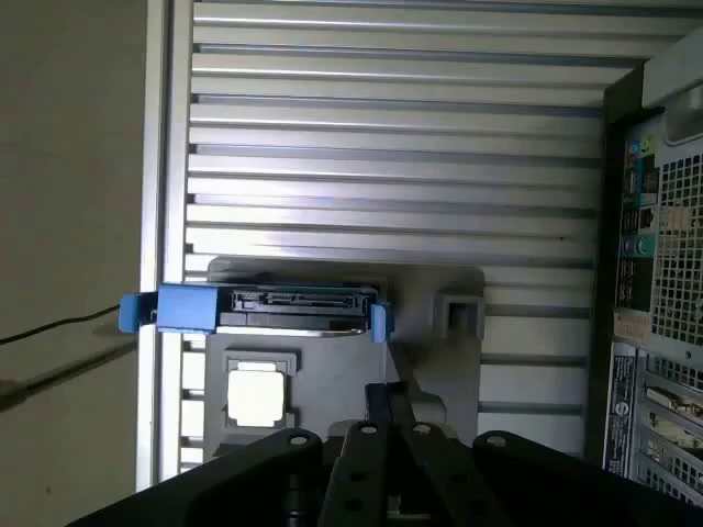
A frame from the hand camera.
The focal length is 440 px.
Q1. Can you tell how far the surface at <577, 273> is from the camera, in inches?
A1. 13.4

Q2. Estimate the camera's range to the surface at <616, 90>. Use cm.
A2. 30.7

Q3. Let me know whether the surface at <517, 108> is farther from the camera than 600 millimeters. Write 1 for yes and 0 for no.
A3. 0

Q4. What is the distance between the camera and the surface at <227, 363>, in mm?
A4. 328

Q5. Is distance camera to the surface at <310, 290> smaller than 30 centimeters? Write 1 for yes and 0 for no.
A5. 1

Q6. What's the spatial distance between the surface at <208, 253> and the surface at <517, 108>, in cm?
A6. 26.9

